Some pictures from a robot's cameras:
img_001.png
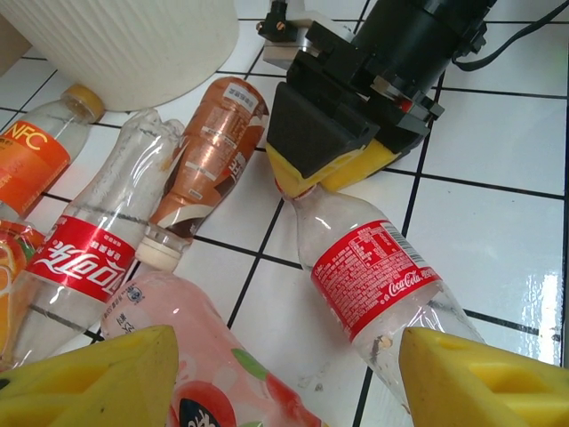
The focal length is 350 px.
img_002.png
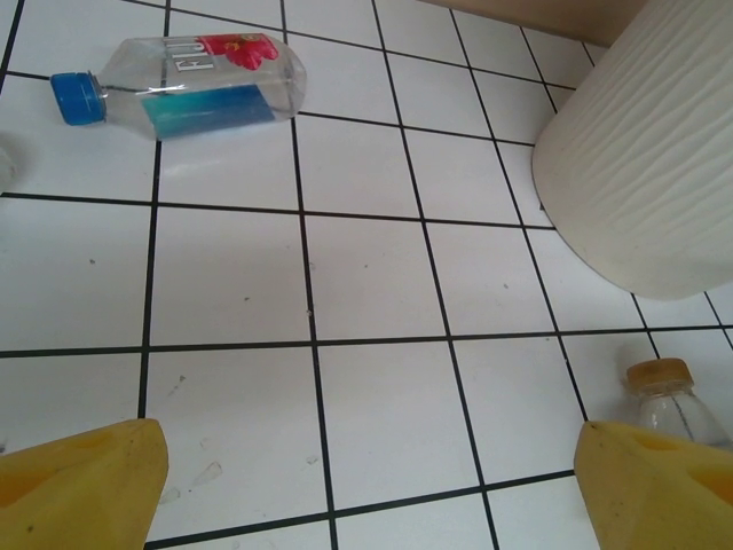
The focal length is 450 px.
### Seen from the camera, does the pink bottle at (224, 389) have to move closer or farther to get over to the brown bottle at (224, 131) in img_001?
farther

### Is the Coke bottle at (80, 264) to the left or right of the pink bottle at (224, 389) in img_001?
left

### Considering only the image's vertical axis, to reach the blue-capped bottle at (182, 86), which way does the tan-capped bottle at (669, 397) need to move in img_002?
up

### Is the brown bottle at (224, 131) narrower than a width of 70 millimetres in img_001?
yes

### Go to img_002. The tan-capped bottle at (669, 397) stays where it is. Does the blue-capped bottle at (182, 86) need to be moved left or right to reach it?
right

